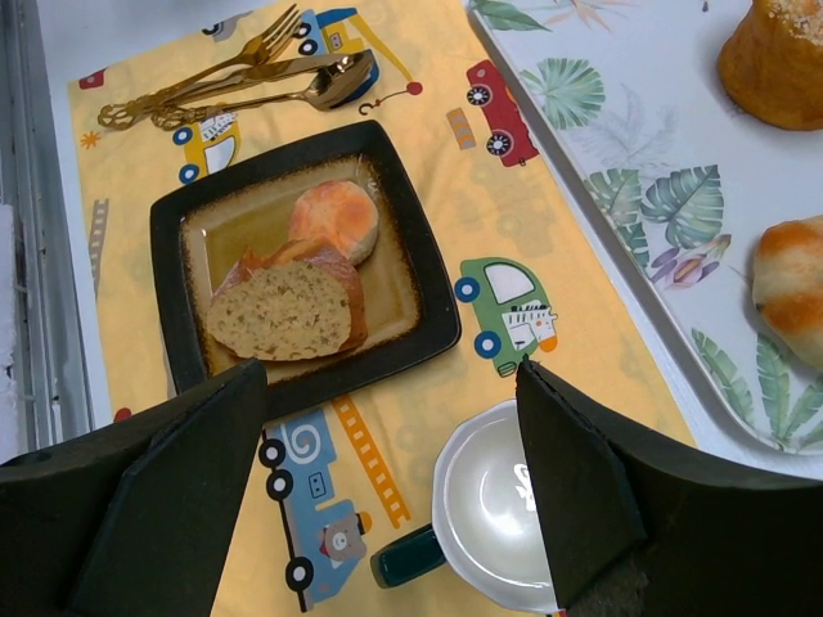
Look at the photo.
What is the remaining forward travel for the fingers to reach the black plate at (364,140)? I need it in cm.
26.3 cm.

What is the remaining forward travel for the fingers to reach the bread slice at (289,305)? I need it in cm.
12.9 cm.

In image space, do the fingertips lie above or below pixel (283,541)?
Above.

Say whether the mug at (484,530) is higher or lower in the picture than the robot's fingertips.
Lower.

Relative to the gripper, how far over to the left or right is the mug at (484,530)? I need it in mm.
37 mm to the right.

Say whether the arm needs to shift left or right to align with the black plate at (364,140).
Left.

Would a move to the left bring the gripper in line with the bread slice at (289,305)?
Yes.

